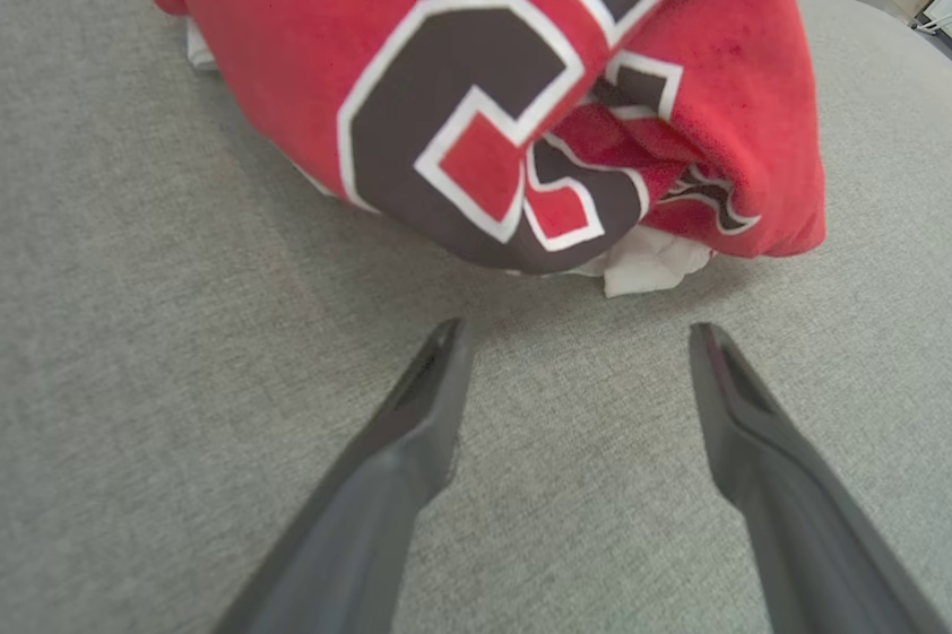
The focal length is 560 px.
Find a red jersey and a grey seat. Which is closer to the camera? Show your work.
Red jersey: pixel (516, 78), depth ~ 9.9 cm
Grey seat: pixel (65, 338), depth ~ 12.5 cm
Compare the depths: 9.9 < 12.5
Answer: red jersey
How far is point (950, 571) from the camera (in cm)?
18.1
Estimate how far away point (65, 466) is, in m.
0.11
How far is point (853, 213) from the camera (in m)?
0.30
